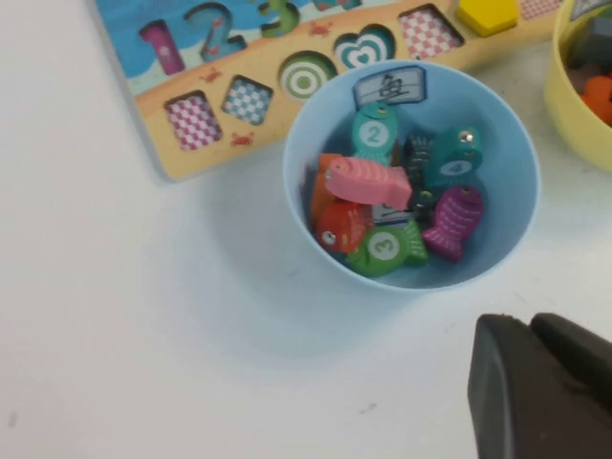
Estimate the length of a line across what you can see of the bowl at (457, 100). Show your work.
True size ≈ 11.5 cm
Edge pixels: (412, 60), (412, 291)
Size in the image = 291 - 60 = 231 px
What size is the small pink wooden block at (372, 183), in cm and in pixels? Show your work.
True size ≈ 4.3 cm
Edge pixels: (326, 173), (411, 192)
Size in the image = √((411 - 326)² + (192 - 173)²) = 87 px
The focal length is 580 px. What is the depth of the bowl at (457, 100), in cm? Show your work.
Distance = focal length × true size / size in the image = 580 × 11.5 / 231 = 28.9 cm
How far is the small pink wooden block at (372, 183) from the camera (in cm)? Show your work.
Distance = focal length × true size / size in the image = 580 × 4.3 / 87 = 28.7 cm
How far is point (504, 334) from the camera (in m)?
0.10
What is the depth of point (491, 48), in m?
0.34
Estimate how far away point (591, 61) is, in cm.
32.4
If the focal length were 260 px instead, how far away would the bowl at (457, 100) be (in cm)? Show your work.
Distance = focal length × true size / size in the image = 260 × 11.5 / 231 = 12.9 cm
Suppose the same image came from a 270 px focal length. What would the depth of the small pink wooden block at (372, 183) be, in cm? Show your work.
Distance = focal length × true size / size in the image = 270 × 4.3 / 87 = 13.3 cm
